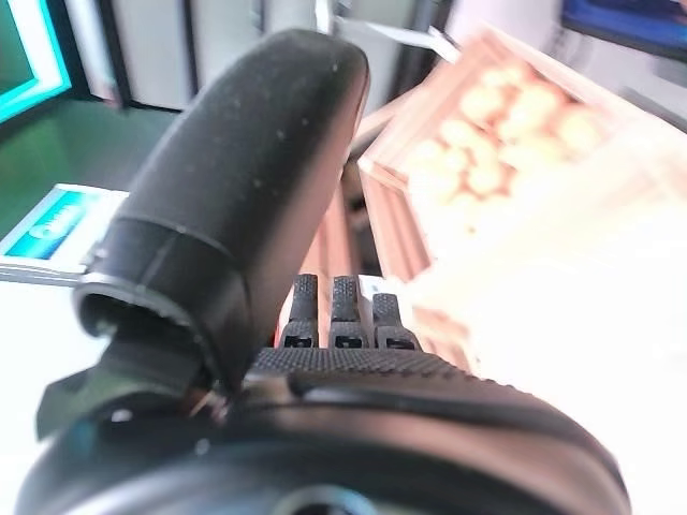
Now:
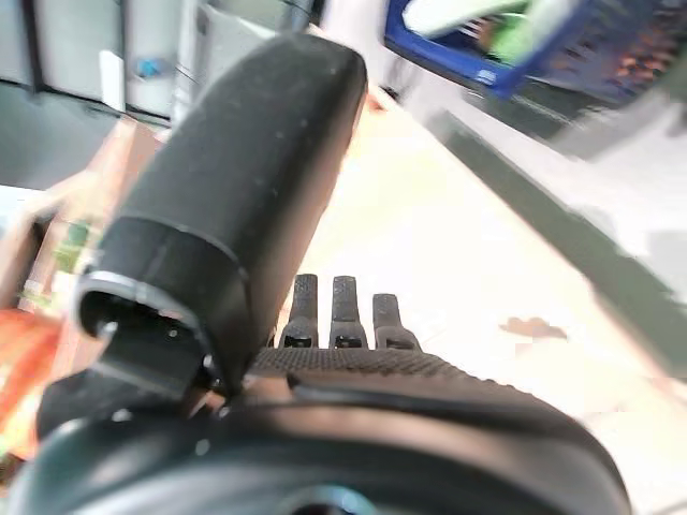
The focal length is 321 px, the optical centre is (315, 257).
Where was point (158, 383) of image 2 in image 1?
on the gripper
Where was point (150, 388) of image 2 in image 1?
on the gripper
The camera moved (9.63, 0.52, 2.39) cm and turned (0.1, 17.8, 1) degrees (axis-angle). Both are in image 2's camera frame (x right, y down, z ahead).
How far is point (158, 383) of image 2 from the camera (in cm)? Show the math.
Same point in image 1: it moves with the camera, so can't triangulate
Depth by eye ≈ 4.7 cm
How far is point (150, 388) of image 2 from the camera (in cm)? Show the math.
Same point in image 1: it moves with the camera, so can't triangulate
Depth by eye ≈ 4.7 cm
